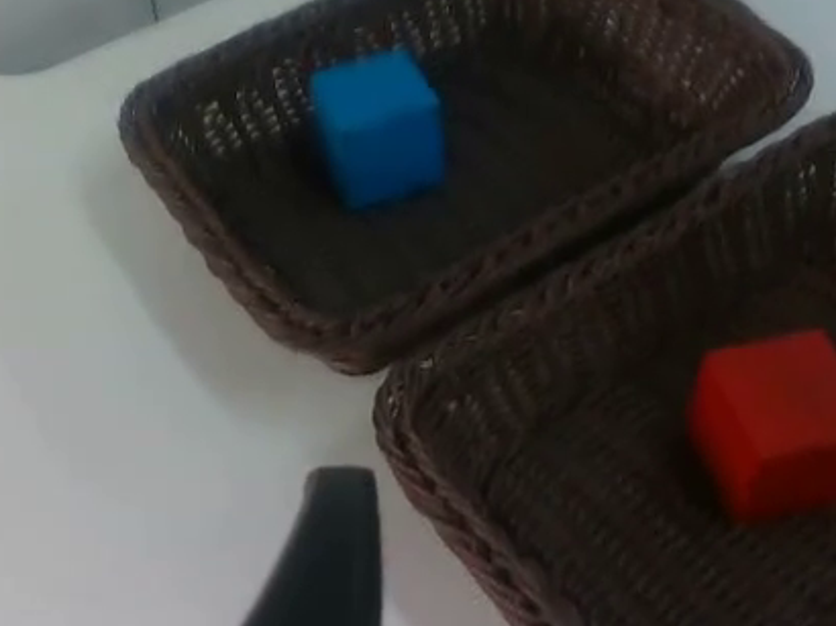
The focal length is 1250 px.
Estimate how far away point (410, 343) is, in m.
0.52
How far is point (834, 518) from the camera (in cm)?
49.3
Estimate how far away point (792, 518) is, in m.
0.49
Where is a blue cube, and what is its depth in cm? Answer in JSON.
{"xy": [376, 105], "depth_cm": 58.4}
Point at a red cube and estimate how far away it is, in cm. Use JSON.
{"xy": [784, 431], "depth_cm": 46.5}
